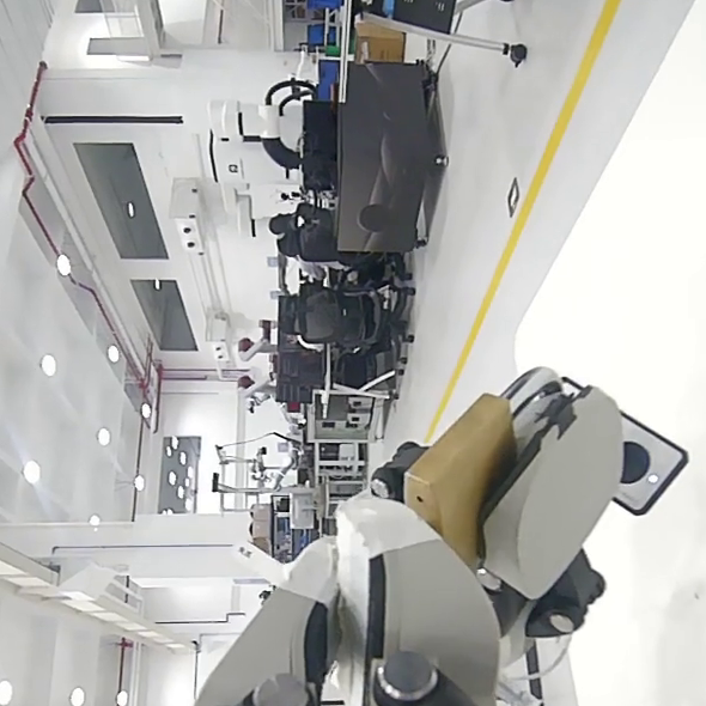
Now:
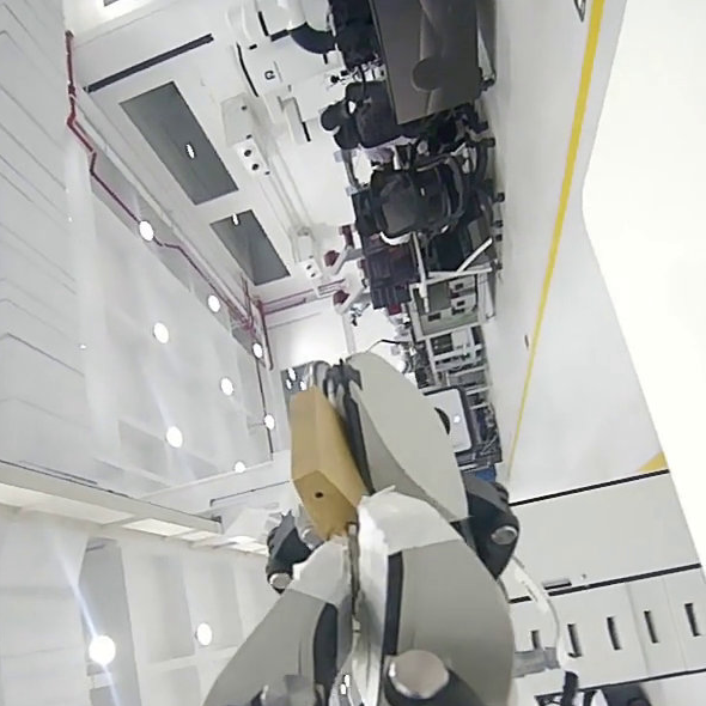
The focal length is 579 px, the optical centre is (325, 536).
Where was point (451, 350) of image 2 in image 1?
[336, 459]
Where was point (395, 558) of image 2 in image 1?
moved
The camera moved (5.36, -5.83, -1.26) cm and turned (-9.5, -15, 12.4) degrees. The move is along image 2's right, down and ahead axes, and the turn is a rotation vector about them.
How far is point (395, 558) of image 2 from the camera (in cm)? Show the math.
Same point in image 1: it moved, so can't triangulate
Depth by eye ≈ 12.0 cm
